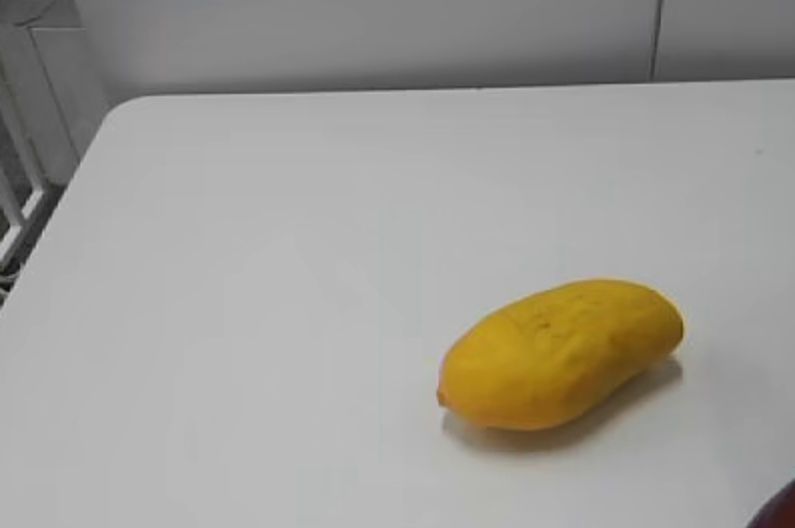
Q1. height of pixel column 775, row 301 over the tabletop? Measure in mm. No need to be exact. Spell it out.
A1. zero millimetres

